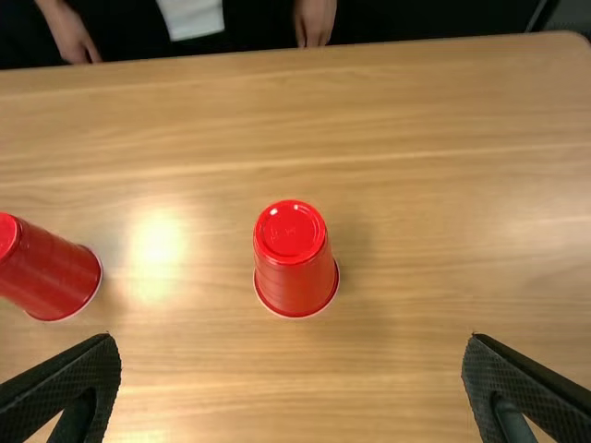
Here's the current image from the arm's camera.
Query: From this vantage point, how far off is the spot at (469,165) in centimetres? A rough figure will do.
Result: I'd estimate 46 centimeters.
Query: What's the 3D distance the spot at (283,156) to the spot at (512,128) in centimetres? A rough figure will do.
Result: It comes to 31 centimeters.
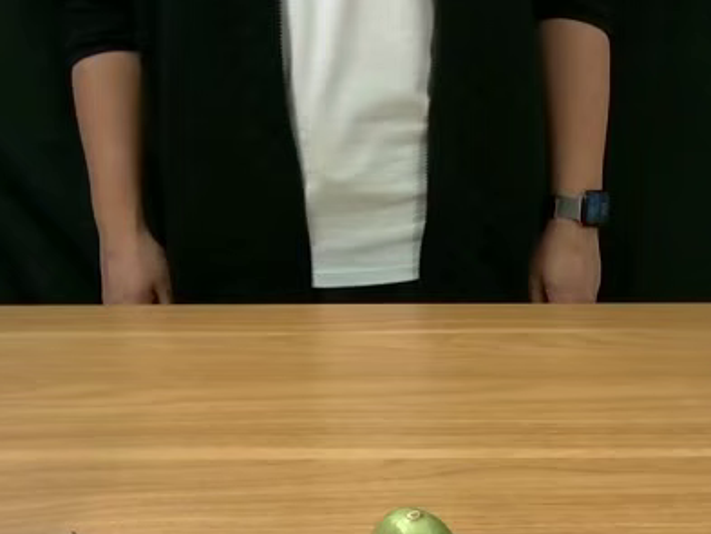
Query: From this vantage point, how far off is the spot at (697,406) in centimetres? A rough figure will do.
Result: I'd estimate 45 centimeters.
Query: What's the 3D distance the spot at (216,123) to the spot at (587,285) in centimetres? A rough figure will do.
Result: It comes to 39 centimeters.
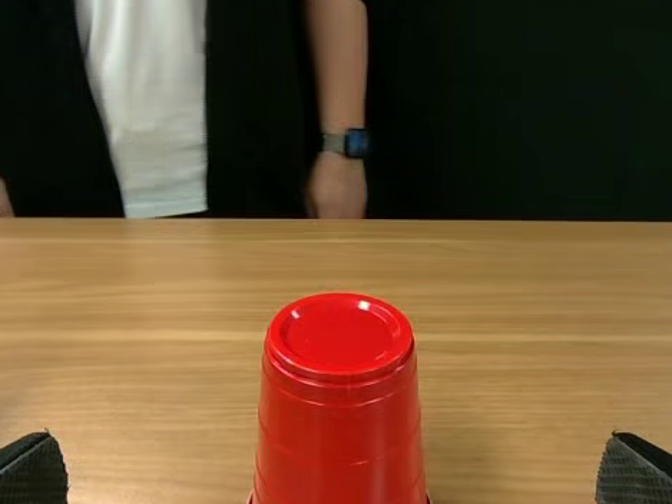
Query: From this vantage point, how far off is the spot at (433,19) in centimetres? A rough figure will do.
Result: I'd estimate 76 centimeters.
Query: What's the 3D distance the spot at (17,138) to the spot at (245,88) in centimetres? A rough figure will do.
Result: It comes to 28 centimeters.
